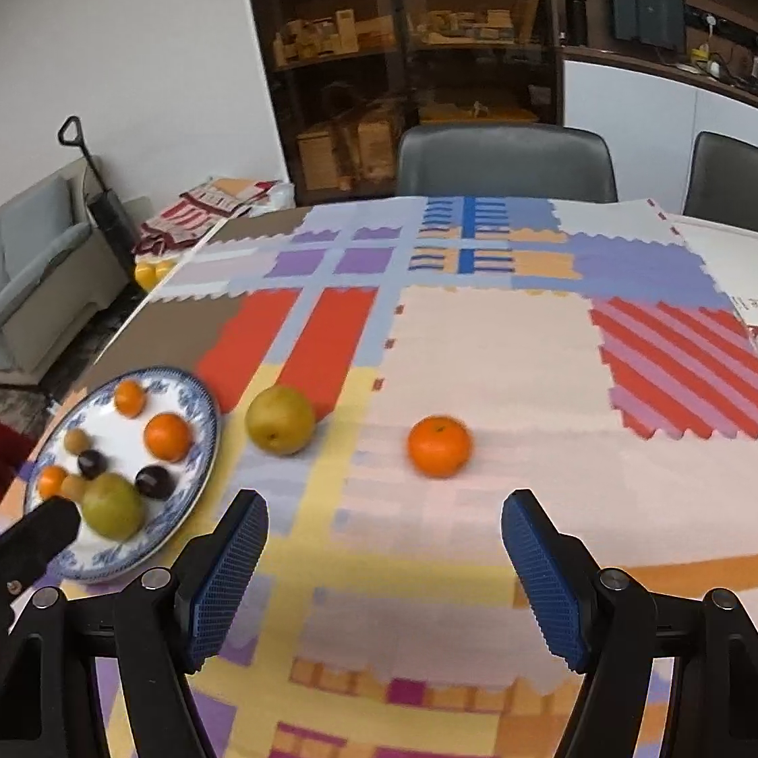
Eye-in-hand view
> Someone meant to say 'the left one' of the loose pear and the loose orange at (440, 446), as the camera sees them, but said 'the right one' by mistake. Which did they intend, the loose orange at (440, 446) or the loose pear?
The loose pear
> Suppose the loose pear slid a tiny bit left within the picture. Would its on-screen distance from the loose orange at (440, 446) grow?
Yes
